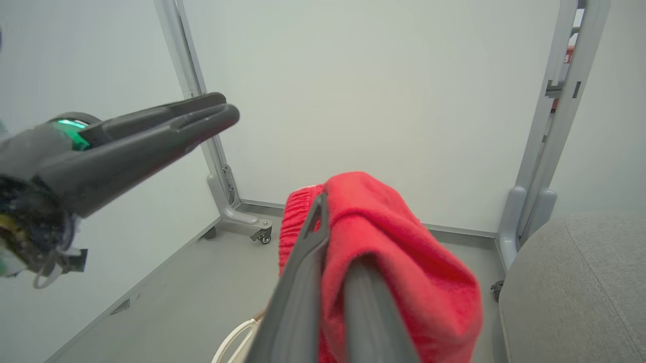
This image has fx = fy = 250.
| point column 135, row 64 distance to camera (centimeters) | 58.7 |
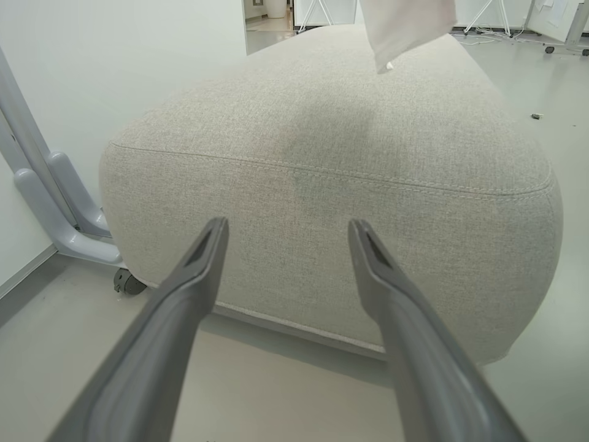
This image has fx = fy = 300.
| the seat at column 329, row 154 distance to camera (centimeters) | 29.3 |
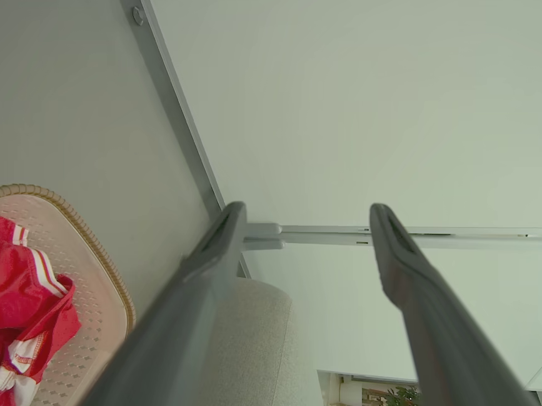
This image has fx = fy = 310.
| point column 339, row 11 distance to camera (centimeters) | 52.4 |
